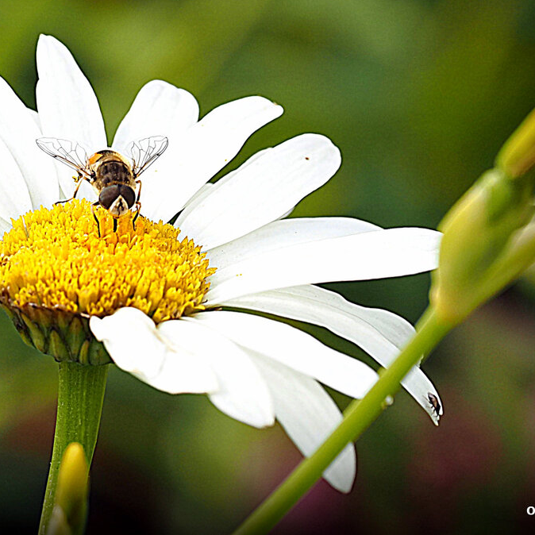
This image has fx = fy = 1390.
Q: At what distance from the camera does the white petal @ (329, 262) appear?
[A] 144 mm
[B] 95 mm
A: [A]
